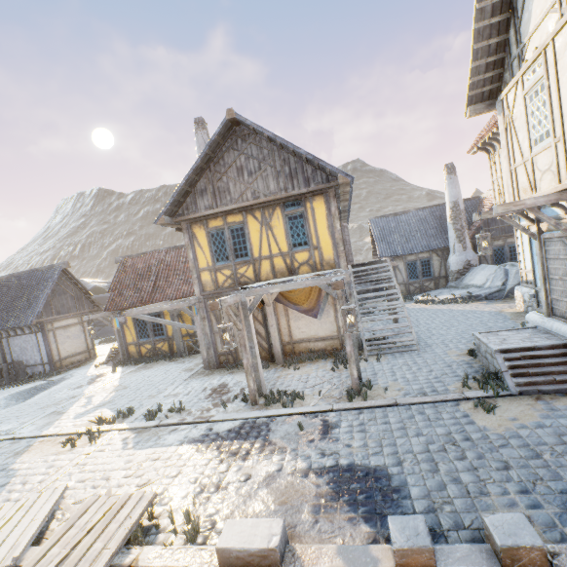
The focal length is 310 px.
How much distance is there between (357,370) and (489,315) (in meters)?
8.71

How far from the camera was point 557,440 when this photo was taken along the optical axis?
478cm

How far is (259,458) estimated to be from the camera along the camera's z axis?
578 centimetres

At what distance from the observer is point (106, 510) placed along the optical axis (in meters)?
4.67

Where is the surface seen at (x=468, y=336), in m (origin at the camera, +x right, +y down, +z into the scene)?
(6.43, 1.85, 10.71)

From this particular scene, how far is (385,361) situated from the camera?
9705 millimetres

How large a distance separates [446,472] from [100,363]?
17964 mm

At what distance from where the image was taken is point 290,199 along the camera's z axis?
11.2m

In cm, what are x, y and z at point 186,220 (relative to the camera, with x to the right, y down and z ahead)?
(-368, -239, 1200)

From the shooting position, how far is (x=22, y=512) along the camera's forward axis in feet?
17.1

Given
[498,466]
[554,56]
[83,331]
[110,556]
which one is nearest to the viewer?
[110,556]

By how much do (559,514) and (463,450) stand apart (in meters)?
1.45

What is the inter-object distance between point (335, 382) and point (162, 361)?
33.1 feet

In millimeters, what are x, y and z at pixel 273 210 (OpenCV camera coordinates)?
(-364, -2633, 11413)

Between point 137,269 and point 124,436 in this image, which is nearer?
point 124,436

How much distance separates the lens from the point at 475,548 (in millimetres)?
3175

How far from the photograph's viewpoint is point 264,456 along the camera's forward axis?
5.82 m

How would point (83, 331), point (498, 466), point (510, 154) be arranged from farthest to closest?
point (83, 331), point (510, 154), point (498, 466)

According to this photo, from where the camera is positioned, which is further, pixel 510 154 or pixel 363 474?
pixel 510 154

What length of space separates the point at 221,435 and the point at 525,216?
917cm

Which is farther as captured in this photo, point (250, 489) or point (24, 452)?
point (24, 452)

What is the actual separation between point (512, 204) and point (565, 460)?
4887mm

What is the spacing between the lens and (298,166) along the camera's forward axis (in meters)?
10.9
